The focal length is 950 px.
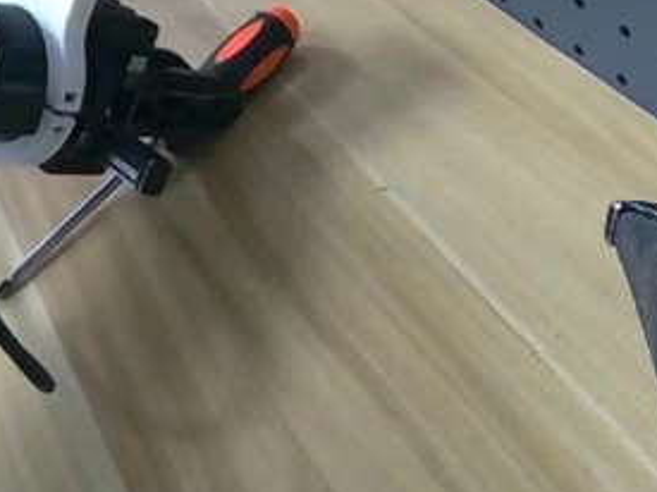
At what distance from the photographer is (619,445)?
296 mm

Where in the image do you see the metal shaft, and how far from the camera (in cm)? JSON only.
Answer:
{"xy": [60, 237], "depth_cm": 38.9}

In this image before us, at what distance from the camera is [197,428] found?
0.324m

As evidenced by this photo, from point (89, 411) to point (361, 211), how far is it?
12.6 cm

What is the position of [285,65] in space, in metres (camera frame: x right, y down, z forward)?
(-0.020, -0.082, 0.427)

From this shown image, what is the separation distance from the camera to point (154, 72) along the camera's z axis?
0.346 meters

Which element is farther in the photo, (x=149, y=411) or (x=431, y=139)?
(x=431, y=139)

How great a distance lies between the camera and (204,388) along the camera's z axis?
0.333 m

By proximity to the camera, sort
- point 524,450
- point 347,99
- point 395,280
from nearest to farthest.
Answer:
point 524,450
point 395,280
point 347,99

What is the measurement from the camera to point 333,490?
0.992 ft

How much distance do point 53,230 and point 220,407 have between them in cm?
12.1

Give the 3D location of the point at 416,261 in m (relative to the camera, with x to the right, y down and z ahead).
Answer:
(0.031, 0.005, 0.348)

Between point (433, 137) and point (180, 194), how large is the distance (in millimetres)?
106

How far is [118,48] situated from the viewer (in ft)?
1.061

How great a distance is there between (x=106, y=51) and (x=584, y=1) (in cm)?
17.9

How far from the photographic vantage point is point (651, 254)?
10.3 cm

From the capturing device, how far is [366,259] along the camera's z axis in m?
0.354

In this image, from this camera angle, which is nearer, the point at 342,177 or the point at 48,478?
the point at 48,478
